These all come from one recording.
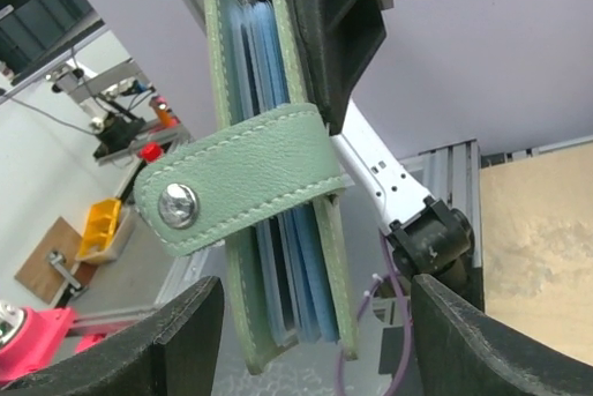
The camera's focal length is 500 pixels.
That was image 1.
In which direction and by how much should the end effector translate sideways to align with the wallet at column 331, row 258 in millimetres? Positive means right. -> 4
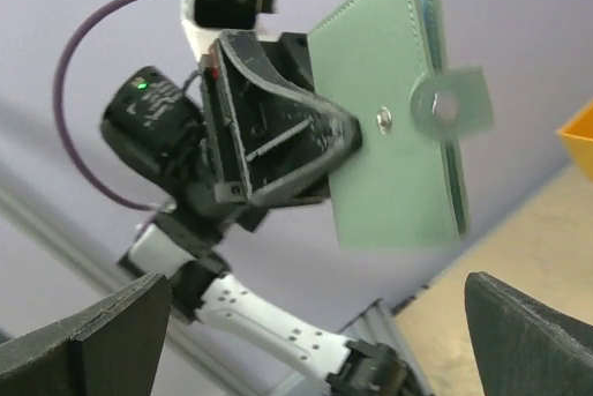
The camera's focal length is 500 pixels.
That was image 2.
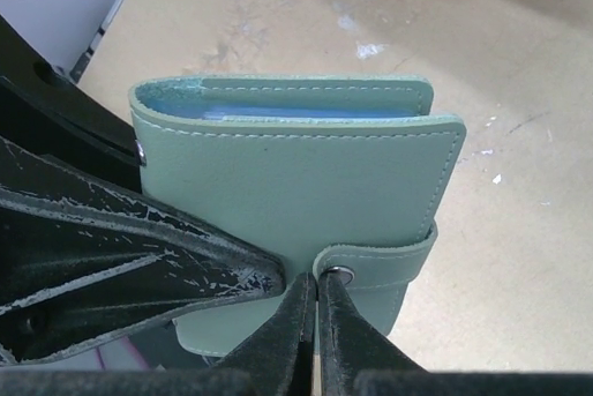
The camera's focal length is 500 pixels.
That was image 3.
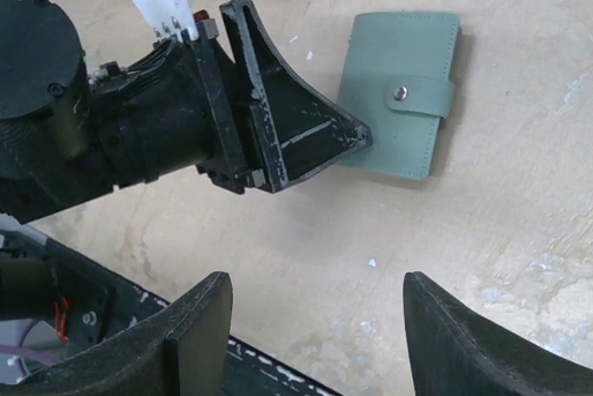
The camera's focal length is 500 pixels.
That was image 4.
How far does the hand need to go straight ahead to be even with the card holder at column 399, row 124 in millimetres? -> 174
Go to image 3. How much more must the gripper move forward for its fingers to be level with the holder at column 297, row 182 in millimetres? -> 5
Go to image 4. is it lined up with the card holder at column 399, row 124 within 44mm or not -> nope
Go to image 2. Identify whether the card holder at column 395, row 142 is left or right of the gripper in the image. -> right
